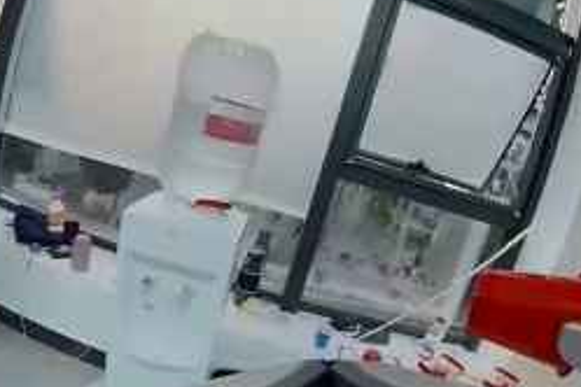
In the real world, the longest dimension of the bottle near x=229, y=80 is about 41.7 cm.
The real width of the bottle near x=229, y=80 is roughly 22.9 cm.
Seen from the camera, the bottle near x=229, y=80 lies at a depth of 81.5 cm.
